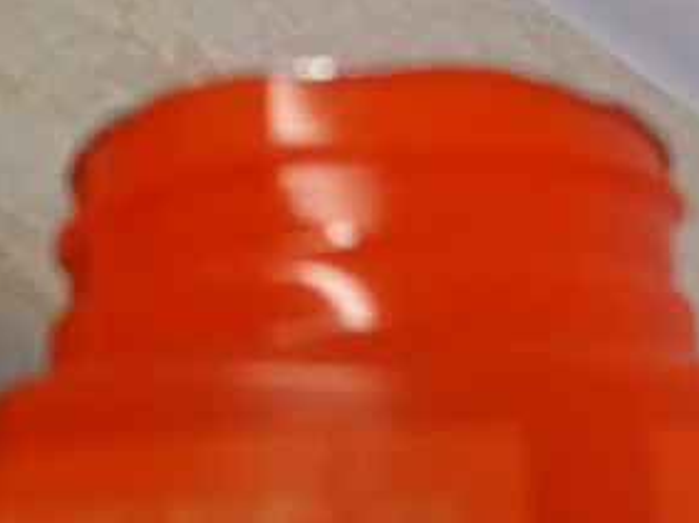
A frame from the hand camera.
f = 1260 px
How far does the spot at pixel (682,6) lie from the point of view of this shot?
around 0.576 m

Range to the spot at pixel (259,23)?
around 0.476 m

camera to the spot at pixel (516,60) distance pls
around 0.527 m

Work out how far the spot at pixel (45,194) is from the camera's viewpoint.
around 0.363 m

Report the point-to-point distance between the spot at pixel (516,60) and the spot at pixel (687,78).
around 0.106 m

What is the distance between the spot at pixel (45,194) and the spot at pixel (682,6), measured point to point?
around 0.339 m

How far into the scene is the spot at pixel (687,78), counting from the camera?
around 0.584 m

